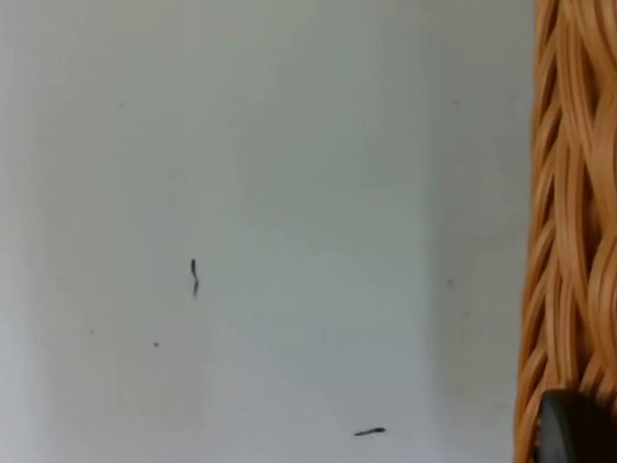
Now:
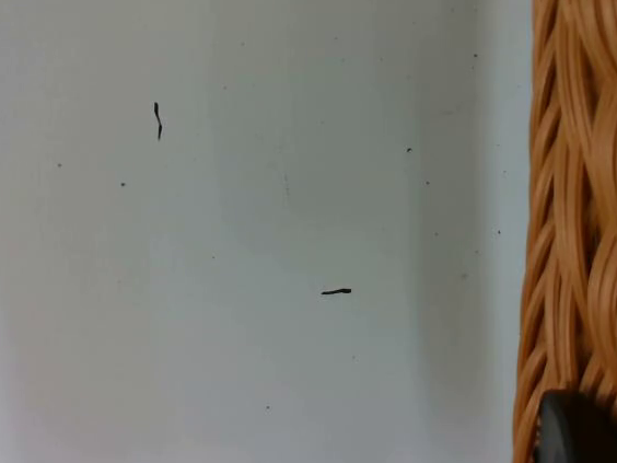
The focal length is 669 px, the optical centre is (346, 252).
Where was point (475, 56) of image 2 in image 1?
[518, 181]
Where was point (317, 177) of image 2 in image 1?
[354, 318]
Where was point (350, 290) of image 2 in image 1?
[384, 429]
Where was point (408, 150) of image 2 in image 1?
[447, 283]
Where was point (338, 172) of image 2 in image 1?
[375, 311]
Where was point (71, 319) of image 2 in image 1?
out of view
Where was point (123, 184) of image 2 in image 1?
[156, 342]
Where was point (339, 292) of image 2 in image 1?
[373, 432]
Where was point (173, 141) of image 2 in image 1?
[209, 296]
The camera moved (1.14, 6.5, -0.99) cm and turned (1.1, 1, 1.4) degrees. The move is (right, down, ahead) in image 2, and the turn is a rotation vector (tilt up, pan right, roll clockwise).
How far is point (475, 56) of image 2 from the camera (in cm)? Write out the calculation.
Same point in image 1: (518, 181)
Lens distortion: small
Without the rotation = (518, 181) rotated by (-1.1, -1, -1.4) degrees = (504, 190)
Parallax in y = 190 - 56 = 134 px
Pixels from centre = 190 - 252 = -62 px
Depth = (focal length × move down - pixels from centre × move ahead) / parallax = (669 × 6.5 - (-62) × (-0.99)) / 134 = (4348.5 - 61.38) / 134 = 4287.12 / 134 = 32.0 cm
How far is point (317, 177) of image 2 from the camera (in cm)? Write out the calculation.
Same point in image 1: (354, 318)
Lens distortion: small
Without the rotation = (354, 318) rotated by (-1.1, -1, -1.4) degrees = (344, 331)
Parallax in y = 331 - 177 = 154 px
Pixels from centre = 331 - 252 = 79 px
Depth = (focal length × move down - pixels from centre × move ahead) / parallax = (669 × 6.5 - 79 × (-0.99)) / 154 = (4348.5 - (-78.21)) / 154 = 4426.71 / 154 = 28.7 cm
